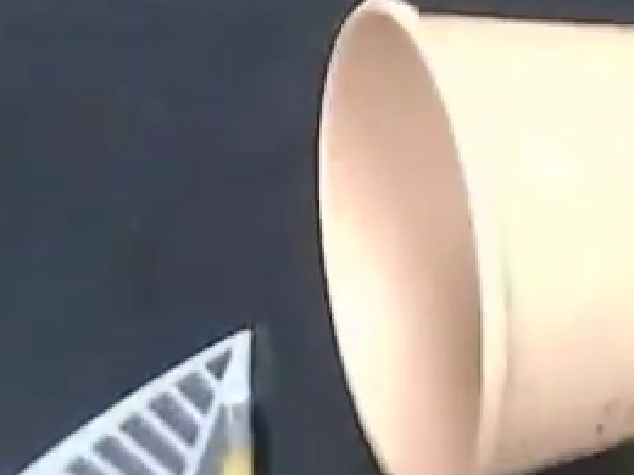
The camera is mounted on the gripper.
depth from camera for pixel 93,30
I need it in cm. 19.8 centimeters
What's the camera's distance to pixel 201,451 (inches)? 4.3 inches
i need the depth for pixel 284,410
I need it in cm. 19.5 centimeters
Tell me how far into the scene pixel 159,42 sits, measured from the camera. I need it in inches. 7.8 inches
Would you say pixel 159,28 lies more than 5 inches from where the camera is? Yes
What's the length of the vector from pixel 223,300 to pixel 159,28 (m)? 0.051 meters
